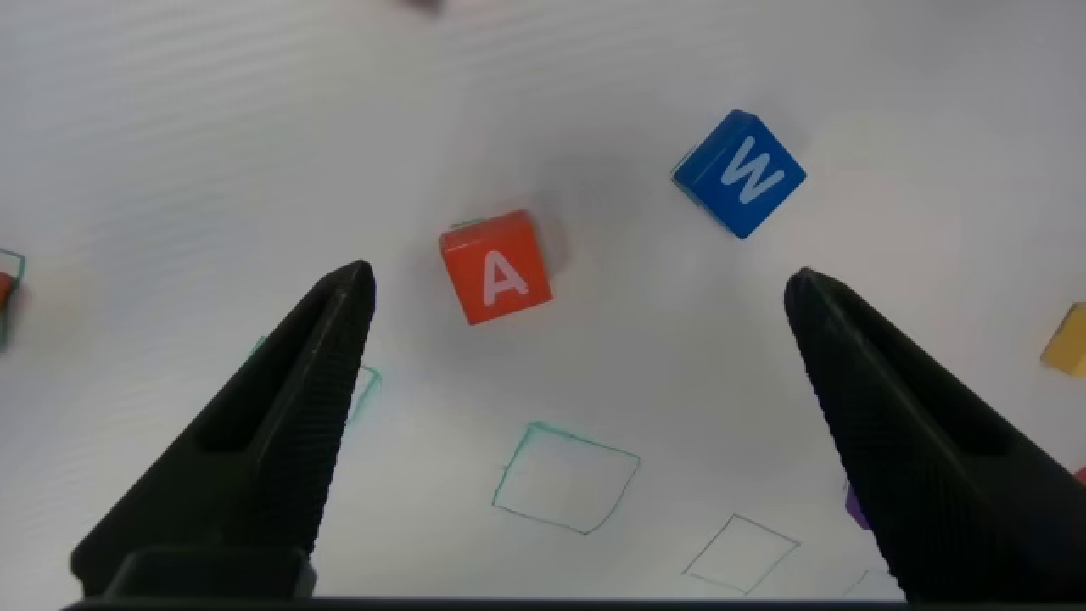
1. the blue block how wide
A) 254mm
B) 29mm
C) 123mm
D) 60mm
B
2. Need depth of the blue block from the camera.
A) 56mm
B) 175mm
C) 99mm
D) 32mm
B
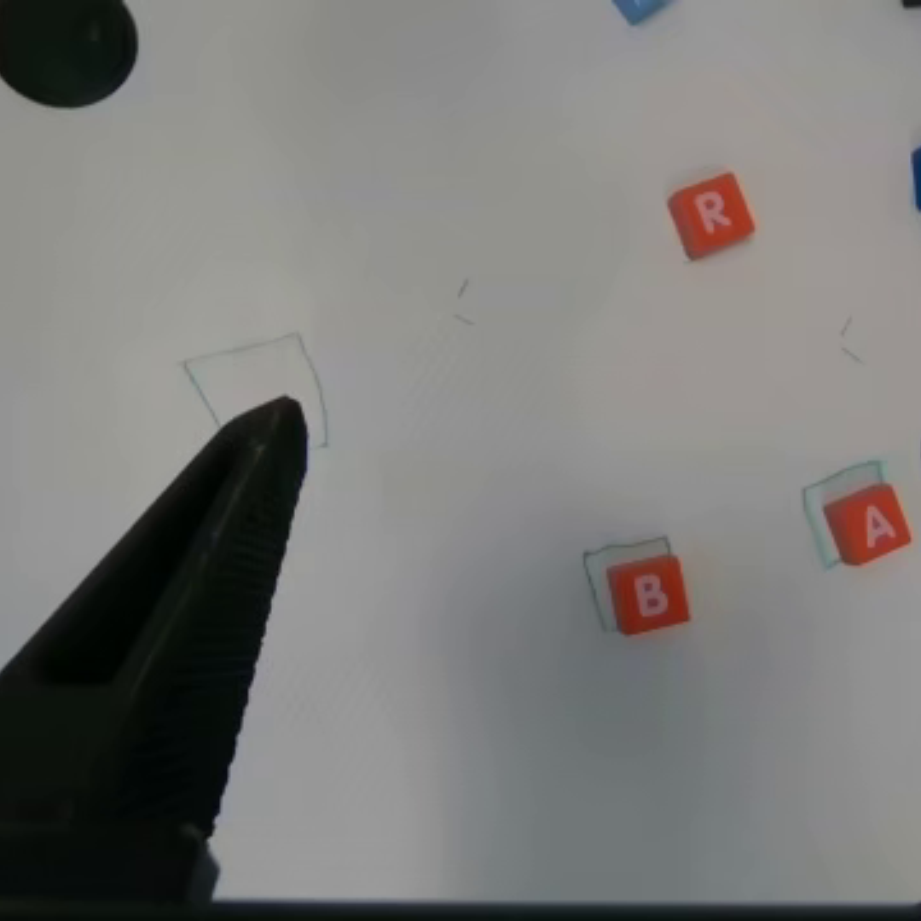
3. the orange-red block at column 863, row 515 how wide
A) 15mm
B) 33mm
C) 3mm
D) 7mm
B
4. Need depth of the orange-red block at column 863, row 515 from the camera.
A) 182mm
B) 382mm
B
